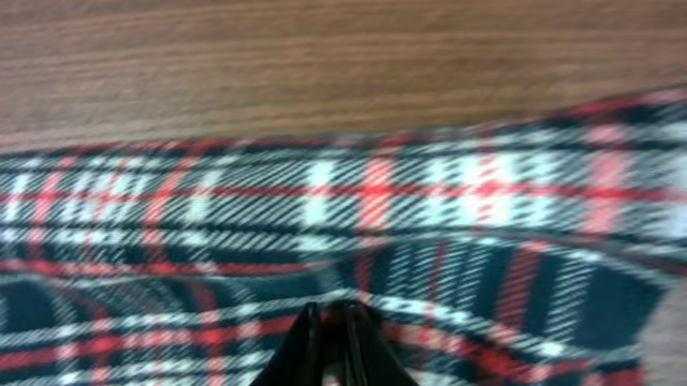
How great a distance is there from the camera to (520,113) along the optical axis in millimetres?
102

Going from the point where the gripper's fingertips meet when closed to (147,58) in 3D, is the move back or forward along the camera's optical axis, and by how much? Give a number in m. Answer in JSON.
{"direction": "forward", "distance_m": 0.023}

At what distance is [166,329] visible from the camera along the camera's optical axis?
10.3cm

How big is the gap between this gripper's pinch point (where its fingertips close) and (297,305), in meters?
0.013

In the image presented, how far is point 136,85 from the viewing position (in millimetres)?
118

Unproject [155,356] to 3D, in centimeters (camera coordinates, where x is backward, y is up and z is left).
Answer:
(-10.4, -5.0, 5.6)

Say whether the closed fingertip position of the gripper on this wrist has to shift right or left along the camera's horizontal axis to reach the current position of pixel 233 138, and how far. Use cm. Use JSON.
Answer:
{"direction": "left", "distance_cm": 3.4}

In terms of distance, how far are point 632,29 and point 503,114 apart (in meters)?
0.044

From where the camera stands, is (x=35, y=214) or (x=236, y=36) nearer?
(x=35, y=214)

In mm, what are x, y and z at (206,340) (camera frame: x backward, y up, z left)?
(-102, -44, 39)

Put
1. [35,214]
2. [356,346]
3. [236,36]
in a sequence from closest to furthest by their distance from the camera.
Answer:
[356,346]
[35,214]
[236,36]

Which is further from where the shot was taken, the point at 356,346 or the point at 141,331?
the point at 141,331

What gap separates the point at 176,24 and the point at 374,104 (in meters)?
0.074

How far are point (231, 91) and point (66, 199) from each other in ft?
0.184

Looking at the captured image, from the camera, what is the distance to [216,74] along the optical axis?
115 millimetres

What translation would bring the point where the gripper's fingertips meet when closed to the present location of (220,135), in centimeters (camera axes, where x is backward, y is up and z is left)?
(-1.8, 5.3, 3.9)

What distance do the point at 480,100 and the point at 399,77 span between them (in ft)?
0.082

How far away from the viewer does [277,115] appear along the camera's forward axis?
0.111 meters

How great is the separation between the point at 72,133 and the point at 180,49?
48 millimetres

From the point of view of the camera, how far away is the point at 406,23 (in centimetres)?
10.8

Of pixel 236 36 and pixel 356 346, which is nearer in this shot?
pixel 356 346

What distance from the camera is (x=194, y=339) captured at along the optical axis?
0.102 meters

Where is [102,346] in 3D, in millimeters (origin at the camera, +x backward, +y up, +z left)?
(-106, -48, 73)

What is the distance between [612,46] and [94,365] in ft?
0.600

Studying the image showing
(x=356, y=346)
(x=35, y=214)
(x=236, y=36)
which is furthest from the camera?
(x=236, y=36)

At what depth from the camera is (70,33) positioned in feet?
0.403

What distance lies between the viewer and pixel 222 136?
0.113 metres
